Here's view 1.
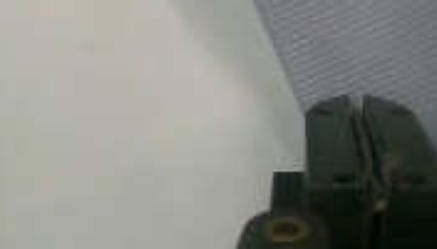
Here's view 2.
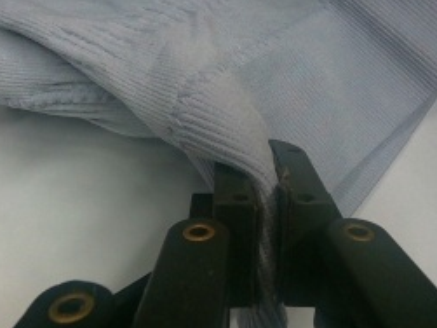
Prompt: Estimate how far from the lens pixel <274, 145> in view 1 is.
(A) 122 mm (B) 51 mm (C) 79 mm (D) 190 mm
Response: (A) 122 mm

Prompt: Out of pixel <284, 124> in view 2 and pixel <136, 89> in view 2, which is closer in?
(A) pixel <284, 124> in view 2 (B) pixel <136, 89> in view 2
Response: (B) pixel <136, 89> in view 2

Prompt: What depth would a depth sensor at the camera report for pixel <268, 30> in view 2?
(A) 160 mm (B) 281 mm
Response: (A) 160 mm

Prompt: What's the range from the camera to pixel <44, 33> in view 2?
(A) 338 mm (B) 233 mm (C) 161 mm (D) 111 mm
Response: (D) 111 mm

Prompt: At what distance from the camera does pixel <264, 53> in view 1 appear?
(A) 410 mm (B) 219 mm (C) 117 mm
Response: (C) 117 mm

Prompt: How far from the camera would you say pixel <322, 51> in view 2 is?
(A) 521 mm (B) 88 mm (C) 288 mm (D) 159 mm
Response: (D) 159 mm

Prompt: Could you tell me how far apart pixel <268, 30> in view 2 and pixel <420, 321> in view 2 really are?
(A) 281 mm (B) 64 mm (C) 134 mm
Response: (C) 134 mm

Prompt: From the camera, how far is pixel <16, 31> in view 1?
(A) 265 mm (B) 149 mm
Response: (B) 149 mm

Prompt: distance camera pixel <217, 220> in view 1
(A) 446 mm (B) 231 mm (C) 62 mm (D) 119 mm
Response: (D) 119 mm

